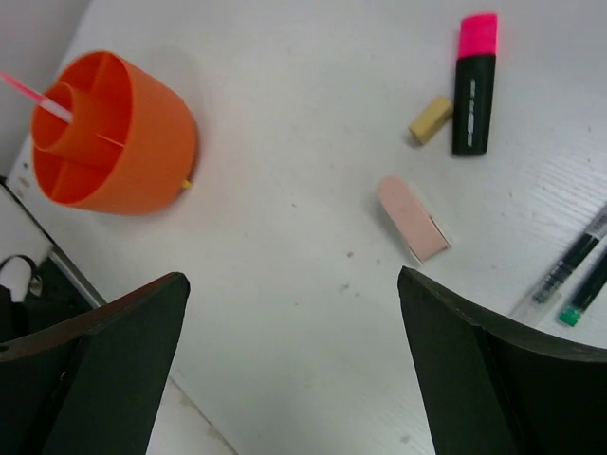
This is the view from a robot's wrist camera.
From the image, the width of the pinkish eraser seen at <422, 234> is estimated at 2.2 cm.
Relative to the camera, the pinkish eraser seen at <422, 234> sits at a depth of 25.8 cm.
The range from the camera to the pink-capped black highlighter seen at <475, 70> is 26.8 cm.
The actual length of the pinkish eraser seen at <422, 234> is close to 6.3 cm.
